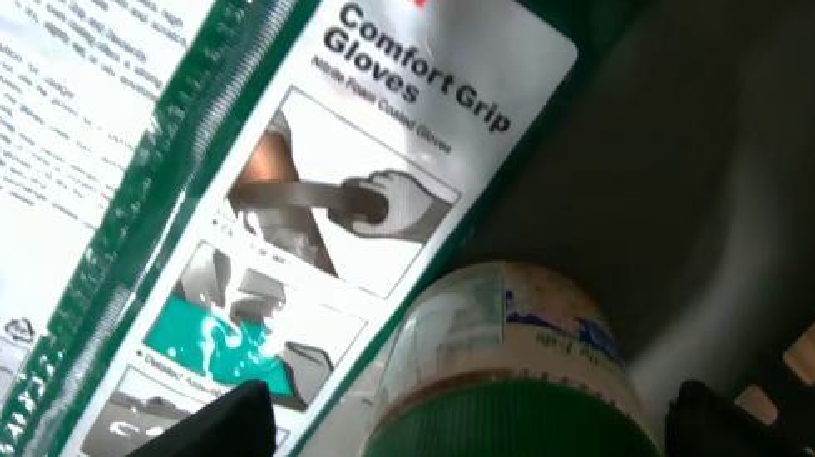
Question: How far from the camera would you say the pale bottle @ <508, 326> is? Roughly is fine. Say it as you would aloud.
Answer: ten centimetres

